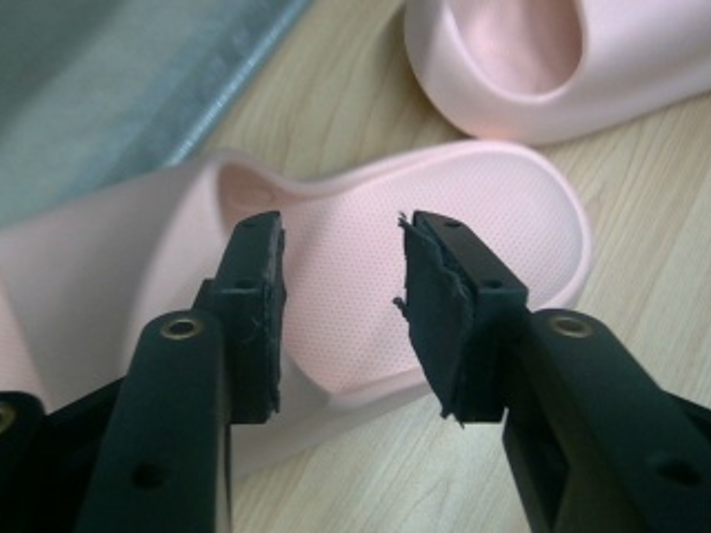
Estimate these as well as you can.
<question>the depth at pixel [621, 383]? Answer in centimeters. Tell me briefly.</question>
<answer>About 6.7 cm from the camera.</answer>
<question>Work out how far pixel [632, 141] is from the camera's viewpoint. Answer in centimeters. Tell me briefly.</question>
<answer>The depth is 24.2 cm.</answer>
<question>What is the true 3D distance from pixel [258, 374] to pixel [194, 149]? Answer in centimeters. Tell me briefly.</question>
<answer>That's roughly 15.9 cm.</answer>
